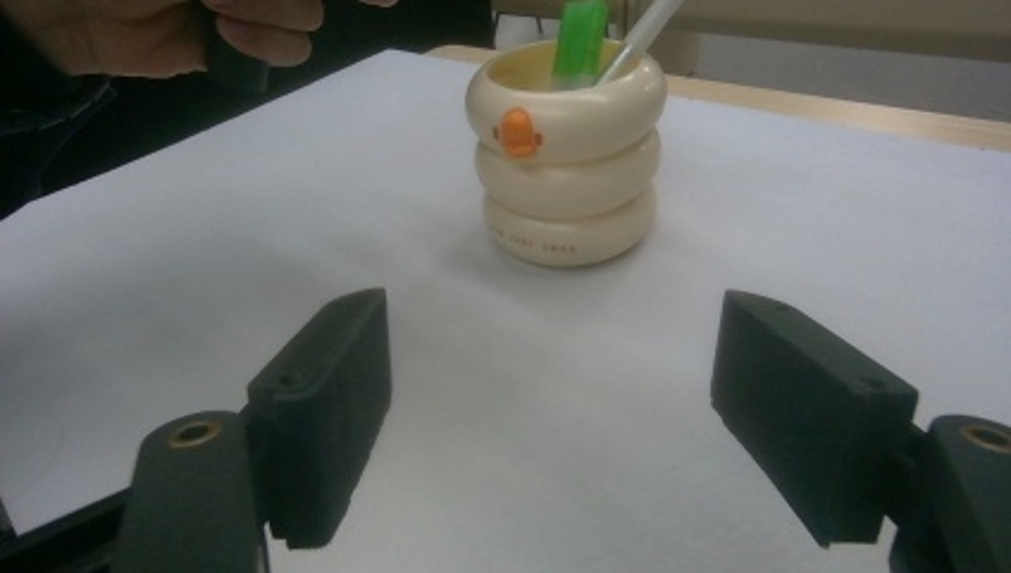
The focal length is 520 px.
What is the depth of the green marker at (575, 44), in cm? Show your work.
Real size: about 2.1 cm
Opposite edges: (560, 41), (600, 49)
Size in the image = sqrt((600 - 560)^2 + (49 - 41)^2) = 41 px
Depth = focal length * real size / size in the image = 520 * 2.1 / 41 = 26.6 cm
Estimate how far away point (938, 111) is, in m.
1.764
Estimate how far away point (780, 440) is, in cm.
8.0
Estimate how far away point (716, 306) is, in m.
0.260
